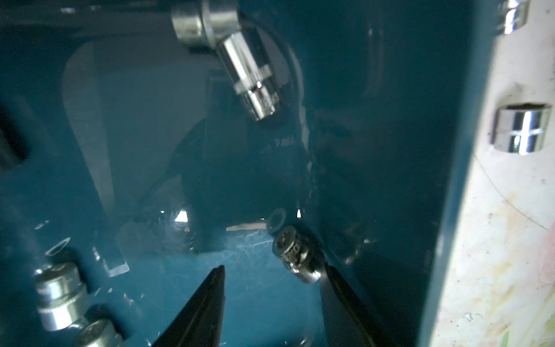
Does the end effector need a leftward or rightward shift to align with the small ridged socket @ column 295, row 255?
Right.

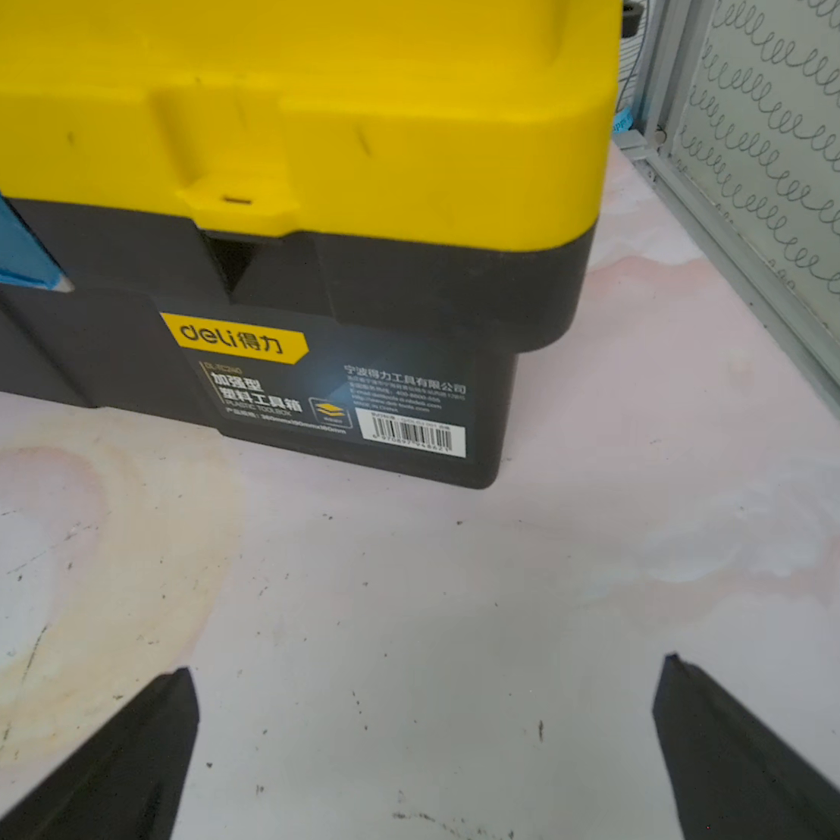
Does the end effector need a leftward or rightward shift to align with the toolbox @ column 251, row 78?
Left.

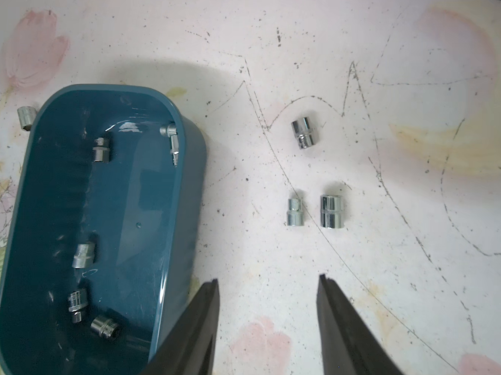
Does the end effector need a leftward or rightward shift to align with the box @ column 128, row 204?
Left.

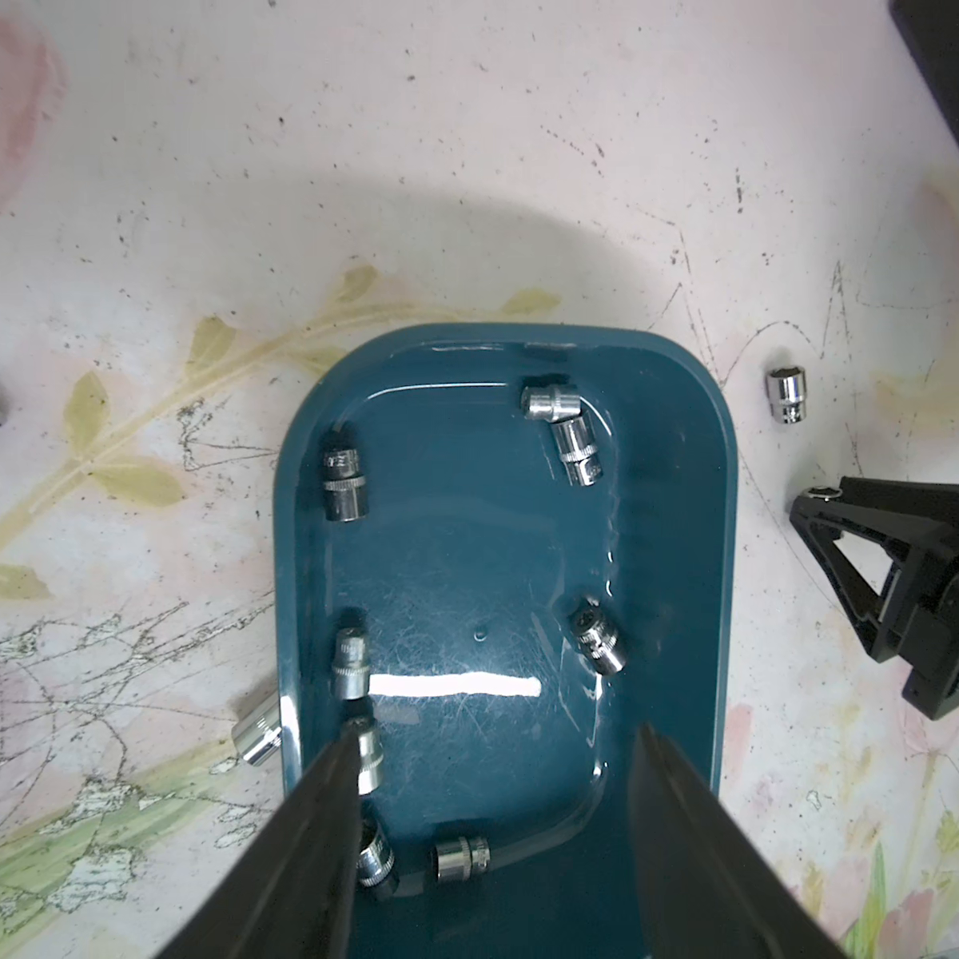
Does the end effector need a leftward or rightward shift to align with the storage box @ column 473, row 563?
Left.

